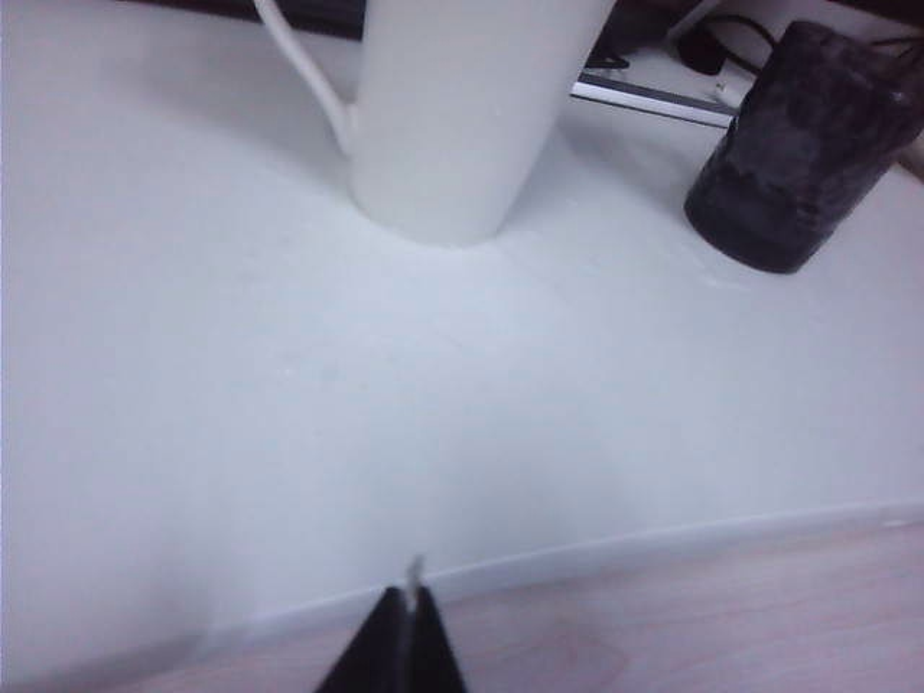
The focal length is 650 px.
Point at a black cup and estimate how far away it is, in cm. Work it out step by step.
Location: (832, 109)
Endpoints: (740, 108), (870, 187)
Span in the image = √((870 − 740)² + (187 − 108)²) = 152 px
True span ≈ 6.9 cm
Distance from the camera = focal length × true span / span in the image = 650 × 6.9 / 152 = 29.5 cm
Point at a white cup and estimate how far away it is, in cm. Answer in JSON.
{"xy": [467, 80], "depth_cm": 21.5}
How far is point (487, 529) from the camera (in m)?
0.183
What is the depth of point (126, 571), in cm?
14.7
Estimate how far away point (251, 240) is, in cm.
23.5
